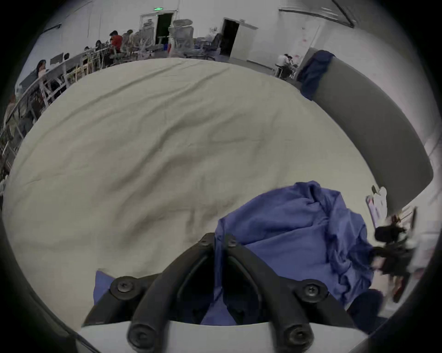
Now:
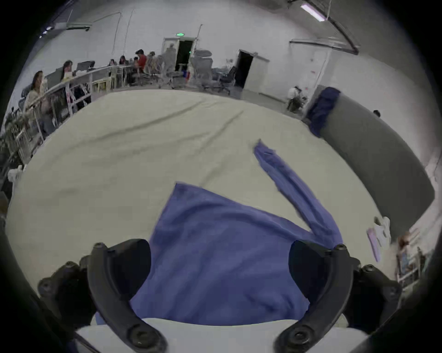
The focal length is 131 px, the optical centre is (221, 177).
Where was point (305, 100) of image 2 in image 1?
[296, 67]
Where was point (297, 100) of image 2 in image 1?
[288, 67]
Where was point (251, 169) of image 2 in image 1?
[232, 118]
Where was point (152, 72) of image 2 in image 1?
[131, 50]
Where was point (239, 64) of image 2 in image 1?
[224, 32]
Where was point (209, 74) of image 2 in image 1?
[191, 43]
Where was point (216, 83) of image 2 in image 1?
[199, 51]
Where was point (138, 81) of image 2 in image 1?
[117, 61]
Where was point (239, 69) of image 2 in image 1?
[225, 37]
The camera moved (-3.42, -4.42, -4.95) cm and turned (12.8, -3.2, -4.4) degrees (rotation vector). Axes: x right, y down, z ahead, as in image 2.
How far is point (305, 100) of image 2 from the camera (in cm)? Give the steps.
Same point in image 1: (296, 67)
Lens distortion: too large to triangulate
Depth ≈ 451.0 cm
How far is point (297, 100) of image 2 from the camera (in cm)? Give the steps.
Same point in image 1: (288, 67)
Lens distortion: too large to triangulate
Depth ≈ 448.4 cm
